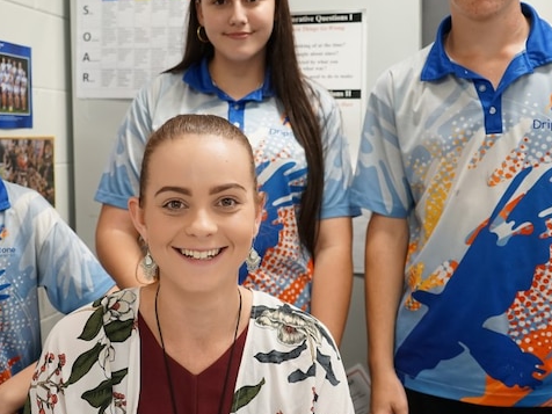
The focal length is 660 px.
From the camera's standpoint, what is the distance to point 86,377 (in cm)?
104

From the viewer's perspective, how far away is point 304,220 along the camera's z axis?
4.66 ft

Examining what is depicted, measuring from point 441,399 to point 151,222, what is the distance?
2.28 ft

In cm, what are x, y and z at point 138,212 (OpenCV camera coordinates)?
(-23, 1, 108)

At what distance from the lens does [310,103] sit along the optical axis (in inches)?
56.9

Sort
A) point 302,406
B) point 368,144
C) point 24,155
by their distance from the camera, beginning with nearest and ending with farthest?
point 302,406, point 368,144, point 24,155

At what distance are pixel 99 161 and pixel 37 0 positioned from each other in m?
0.55

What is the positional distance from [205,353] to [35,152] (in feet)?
3.92

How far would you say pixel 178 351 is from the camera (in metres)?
1.07

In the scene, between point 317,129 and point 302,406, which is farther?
point 317,129

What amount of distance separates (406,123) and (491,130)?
165 millimetres

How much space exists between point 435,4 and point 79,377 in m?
1.81

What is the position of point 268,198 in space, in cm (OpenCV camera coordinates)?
(-2, -2, 140)

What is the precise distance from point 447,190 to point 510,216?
0.41ft

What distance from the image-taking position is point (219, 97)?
1.45 metres

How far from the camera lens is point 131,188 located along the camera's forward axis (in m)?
1.48

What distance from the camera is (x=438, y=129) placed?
4.30 ft

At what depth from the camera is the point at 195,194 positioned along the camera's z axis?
3.34 feet

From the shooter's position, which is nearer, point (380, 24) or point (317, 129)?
point (317, 129)

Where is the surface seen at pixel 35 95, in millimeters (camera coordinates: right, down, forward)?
(-755, -349, 1999)

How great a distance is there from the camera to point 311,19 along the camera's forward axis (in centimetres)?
200

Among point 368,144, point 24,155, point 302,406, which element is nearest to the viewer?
point 302,406
